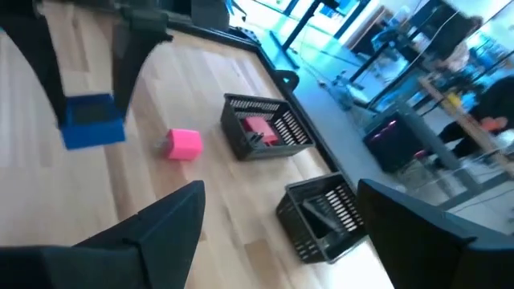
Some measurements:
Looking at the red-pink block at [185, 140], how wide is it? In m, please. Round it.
About 0.04 meters.

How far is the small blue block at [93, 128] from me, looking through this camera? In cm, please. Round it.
About 16 centimeters.

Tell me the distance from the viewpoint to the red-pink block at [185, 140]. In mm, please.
About 339 millimeters.

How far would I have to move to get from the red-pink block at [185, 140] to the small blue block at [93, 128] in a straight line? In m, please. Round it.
About 0.18 meters.

